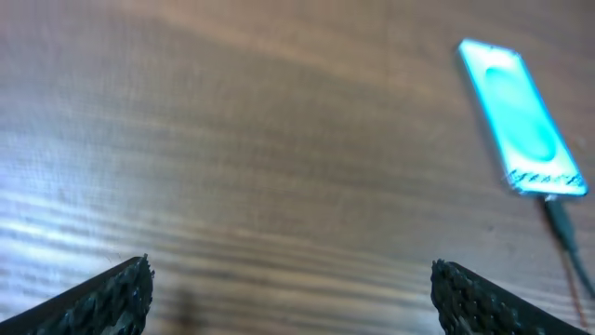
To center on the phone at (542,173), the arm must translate right.
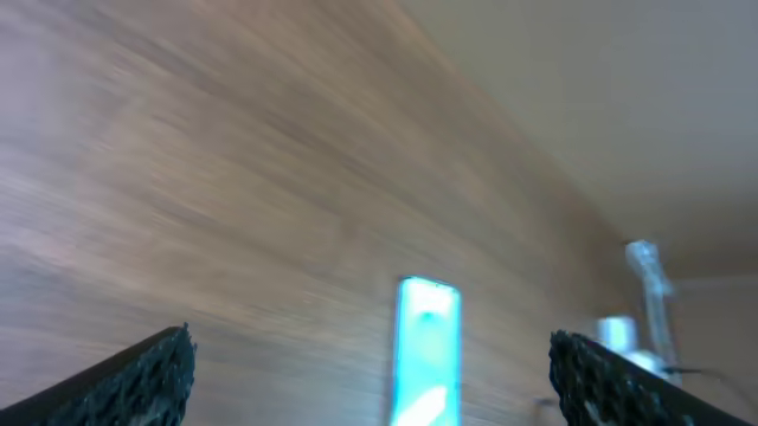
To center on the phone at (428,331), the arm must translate right.
